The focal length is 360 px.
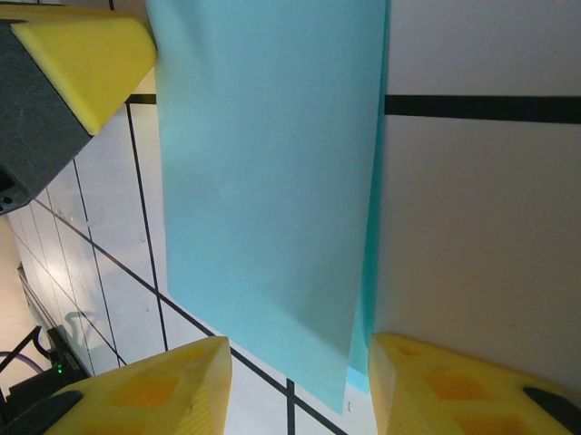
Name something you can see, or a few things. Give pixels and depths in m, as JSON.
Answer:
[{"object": "paper", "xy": [272, 182], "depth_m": 0.105}]

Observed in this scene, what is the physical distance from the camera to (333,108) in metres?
0.084

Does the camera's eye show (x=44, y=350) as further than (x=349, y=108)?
Yes

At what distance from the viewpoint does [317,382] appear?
113mm

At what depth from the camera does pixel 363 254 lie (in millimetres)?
89

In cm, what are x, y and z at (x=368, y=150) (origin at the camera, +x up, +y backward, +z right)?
(1.6, -8.0, 1.7)

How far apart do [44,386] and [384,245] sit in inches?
19.79

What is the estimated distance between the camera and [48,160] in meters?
0.118

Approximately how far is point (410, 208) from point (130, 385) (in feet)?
0.222

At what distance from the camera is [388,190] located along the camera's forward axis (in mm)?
79

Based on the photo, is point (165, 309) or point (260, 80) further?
point (165, 309)

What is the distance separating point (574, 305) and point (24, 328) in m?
0.851

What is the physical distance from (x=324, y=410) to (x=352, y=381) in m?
0.022

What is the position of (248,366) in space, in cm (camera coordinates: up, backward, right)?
(-5.9, -14.5, -1.7)

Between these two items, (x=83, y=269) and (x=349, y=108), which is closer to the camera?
(x=349, y=108)

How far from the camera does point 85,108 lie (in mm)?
112

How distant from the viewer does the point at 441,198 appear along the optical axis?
72 mm

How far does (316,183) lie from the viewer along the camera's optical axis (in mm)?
94
